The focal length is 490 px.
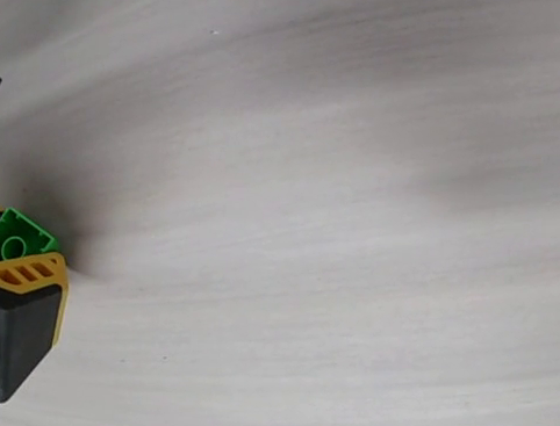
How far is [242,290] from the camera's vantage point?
19.4 centimetres

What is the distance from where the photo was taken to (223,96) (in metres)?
0.174

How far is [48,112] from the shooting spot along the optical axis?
0.197 metres

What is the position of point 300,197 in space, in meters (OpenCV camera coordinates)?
(0.007, -0.005, 0.176)

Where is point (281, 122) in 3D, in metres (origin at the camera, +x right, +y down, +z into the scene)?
(0.001, -0.032, 0.171)

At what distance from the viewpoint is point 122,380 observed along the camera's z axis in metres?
0.229

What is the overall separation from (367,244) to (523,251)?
0.058m

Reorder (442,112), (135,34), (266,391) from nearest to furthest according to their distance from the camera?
(442,112)
(135,34)
(266,391)

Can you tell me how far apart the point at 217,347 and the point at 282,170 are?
0.083 metres

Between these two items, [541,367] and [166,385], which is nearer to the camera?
[541,367]

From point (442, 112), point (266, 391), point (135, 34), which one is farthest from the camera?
point (266, 391)

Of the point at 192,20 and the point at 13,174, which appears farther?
the point at 13,174

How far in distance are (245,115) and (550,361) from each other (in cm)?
15.0

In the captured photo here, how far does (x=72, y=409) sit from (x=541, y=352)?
9.71 inches

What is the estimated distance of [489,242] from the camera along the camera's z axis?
16.0cm

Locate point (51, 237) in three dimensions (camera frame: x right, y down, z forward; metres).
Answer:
(-0.104, 0.010, 0.207)

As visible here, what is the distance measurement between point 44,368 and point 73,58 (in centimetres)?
17.3

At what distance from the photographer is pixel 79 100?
19.1cm

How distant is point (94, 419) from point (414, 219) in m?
0.205

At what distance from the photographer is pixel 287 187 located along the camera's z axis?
17.7cm

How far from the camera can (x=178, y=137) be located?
0.183m

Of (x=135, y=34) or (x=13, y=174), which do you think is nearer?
(x=135, y=34)

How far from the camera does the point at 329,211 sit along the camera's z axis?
175 mm
